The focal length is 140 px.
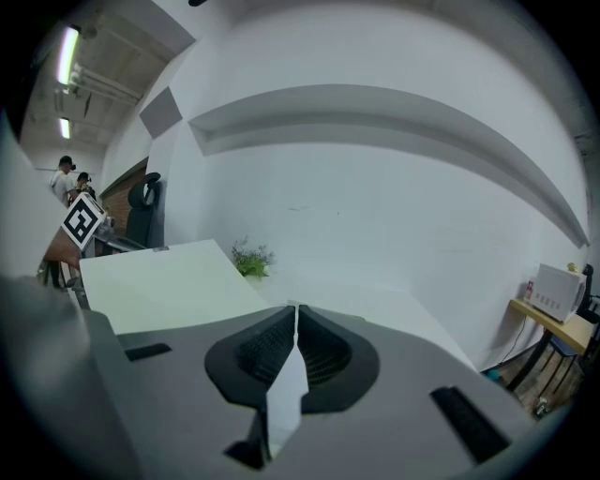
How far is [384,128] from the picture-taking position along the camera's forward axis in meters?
0.45

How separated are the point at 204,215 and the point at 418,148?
42.06 inches

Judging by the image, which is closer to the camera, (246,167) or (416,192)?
(416,192)

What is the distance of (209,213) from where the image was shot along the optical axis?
0.68 m

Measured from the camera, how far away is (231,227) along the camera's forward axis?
2.121 ft

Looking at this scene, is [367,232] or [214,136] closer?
[367,232]

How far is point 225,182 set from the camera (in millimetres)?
637

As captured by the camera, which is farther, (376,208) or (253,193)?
(253,193)

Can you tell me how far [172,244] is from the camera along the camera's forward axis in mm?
574

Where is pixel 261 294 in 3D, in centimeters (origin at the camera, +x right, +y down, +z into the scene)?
(-12.7, 18.2, 42.6)

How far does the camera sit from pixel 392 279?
0.50 m

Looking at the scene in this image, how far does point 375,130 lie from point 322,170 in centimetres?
28.7

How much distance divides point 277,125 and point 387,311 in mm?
853

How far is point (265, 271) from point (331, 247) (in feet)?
0.95

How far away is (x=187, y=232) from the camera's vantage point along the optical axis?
2.173 ft

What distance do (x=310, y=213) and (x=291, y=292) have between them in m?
0.30

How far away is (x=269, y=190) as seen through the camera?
1.915 ft

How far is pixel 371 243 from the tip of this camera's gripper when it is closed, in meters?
0.49

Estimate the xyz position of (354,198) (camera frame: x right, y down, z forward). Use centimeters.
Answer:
(20.4, -15.0, 50.7)

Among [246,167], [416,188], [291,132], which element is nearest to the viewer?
[416,188]

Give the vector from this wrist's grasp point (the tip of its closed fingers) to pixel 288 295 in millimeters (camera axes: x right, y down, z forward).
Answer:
(-33, 134, 331)

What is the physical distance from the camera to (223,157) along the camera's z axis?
63.1 cm

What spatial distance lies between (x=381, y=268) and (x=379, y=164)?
0.41m

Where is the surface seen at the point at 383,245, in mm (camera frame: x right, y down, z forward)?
(317, 28, 495)

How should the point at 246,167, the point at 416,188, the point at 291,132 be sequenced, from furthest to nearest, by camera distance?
the point at 246,167 → the point at 291,132 → the point at 416,188

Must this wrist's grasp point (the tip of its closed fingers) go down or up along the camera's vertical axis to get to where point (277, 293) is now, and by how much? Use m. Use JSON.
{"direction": "down", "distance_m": 0.131}

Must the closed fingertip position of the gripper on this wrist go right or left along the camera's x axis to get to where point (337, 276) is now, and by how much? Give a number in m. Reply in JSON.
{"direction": "right", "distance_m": 0.152}
